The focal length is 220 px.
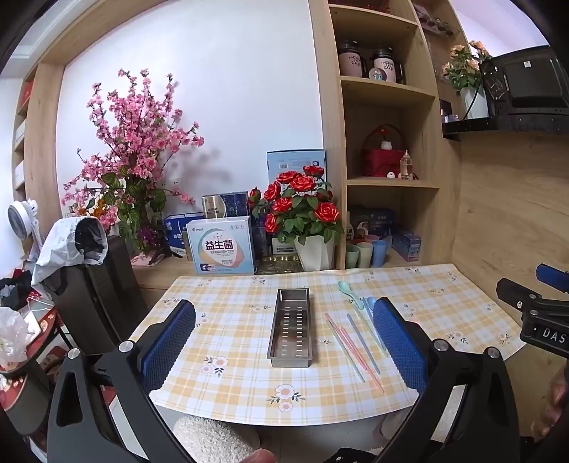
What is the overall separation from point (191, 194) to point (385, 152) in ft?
3.316

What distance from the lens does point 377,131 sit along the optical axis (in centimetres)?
87.5

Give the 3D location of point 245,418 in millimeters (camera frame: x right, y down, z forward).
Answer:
(-69, 339, 300)

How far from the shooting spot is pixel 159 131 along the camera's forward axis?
80.7 cm

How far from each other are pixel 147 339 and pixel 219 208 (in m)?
0.928

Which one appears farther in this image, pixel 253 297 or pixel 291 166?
pixel 291 166

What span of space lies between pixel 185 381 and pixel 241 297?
364 millimetres

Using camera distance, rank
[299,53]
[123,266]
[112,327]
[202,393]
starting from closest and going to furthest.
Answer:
[202,393] < [112,327] < [123,266] < [299,53]

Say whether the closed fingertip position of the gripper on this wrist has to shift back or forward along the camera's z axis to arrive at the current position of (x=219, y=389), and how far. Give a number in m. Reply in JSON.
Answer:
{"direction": "forward", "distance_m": 0.236}

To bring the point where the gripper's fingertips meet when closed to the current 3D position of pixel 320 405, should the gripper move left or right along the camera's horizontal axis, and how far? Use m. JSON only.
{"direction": "right", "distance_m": 0.072}

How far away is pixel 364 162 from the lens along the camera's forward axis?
0.933 meters

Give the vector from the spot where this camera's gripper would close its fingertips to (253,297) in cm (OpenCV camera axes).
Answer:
(-10.0, 16.8, 58.0)

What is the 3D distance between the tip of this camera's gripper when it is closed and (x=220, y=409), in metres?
0.374

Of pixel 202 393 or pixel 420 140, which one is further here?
pixel 420 140

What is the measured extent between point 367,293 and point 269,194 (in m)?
0.474

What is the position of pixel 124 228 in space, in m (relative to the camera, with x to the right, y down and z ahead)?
(-0.896, -0.044, 1.000)

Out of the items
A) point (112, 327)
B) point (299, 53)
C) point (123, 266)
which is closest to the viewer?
point (112, 327)

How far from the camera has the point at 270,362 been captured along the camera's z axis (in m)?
0.445

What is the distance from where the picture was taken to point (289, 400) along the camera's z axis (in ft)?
1.118

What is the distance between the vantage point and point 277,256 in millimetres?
1066

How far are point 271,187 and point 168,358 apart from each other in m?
0.699

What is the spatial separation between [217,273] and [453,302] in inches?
37.26

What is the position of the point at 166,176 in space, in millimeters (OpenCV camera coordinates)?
(-663, -342, 1090)

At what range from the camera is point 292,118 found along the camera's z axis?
97.9 cm

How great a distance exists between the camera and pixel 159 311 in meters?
0.623

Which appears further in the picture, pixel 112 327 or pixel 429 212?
pixel 429 212

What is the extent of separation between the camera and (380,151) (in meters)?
0.856
